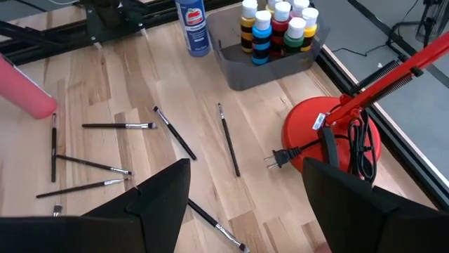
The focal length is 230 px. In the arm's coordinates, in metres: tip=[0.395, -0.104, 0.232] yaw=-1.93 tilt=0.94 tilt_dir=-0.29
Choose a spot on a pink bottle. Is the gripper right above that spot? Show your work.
Pink bottle: pixel (21, 91)
Going straight down, the gripper lands at: (253, 236)
Offset right in the picture ~ -0.367 m
Offset up in the picture ~ 0.207 m
Picture right, in the arm's axes = (cos(yaw), sin(yaw)) = (cos(-1.93), sin(-1.93)) = (-0.352, -0.936)
Picture up, in the arm's axes = (-sin(yaw), cos(yaw)) = (0.936, -0.352)
Move = offset right * picture right + offset up * picture up = -0.367 * (-0.352, -0.936) + 0.207 * (0.936, -0.352) = (0.323, 0.271) m
Target = tip + move = (0.395, -0.104) + (0.323, 0.271) = (0.718, 0.167) m
Distance to move = sqrt(0.323**2 + 0.271**2) = 0.422 m
Lined up (within 0.02 m)? 0.422 >= 0.02, so no
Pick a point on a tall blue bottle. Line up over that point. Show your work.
Tall blue bottle: pixel (197, 41)
Going straight down, the gripper lands at: (253, 236)
Offset right in the picture ~ -0.089 m
Offset up in the picture ~ 0.338 m
Picture right, in the arm's axes = (cos(yaw), sin(yaw)) = (cos(-1.93), sin(-1.93)) = (-0.352, -0.936)
Picture up, in the arm's axes = (-sin(yaw), cos(yaw)) = (0.936, -0.352)
Move = offset right * picture right + offset up * picture up = -0.089 * (-0.352, -0.936) + 0.338 * (0.936, -0.352) = (0.348, -0.036) m
Target = tip + move = (0.395, -0.104) + (0.348, -0.036) = (0.743, -0.140) m
Distance to move = sqrt(0.348**2 + (-0.036)**2) = 0.350 m
Lined up to begin with (within 0.02 m)? 0.350 >= 0.02, so no
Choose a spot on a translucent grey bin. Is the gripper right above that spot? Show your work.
Translucent grey bin: pixel (247, 74)
Going straight down, the gripper lands at: (253, 236)
Offset right in the picture ~ 0.004 m
Offset up in the picture ~ 0.246 m
Picture right, in the arm's axes = (cos(yaw), sin(yaw)) = (cos(-1.93), sin(-1.93)) = (-0.352, -0.936)
Picture up, in the arm's axes = (-sin(yaw), cos(yaw)) = (0.936, -0.352)
Move = offset right * picture right + offset up * picture up = 0.004 * (-0.352, -0.936) + 0.246 * (0.936, -0.352) = (0.229, -0.090) m
Target = tip + move = (0.395, -0.104) + (0.229, -0.090) = (0.624, -0.194) m
Distance to move = sqrt(0.229**2 + (-0.090)**2) = 0.246 m
Lined up (within 0.02 m)? 0.246 >= 0.02, so no
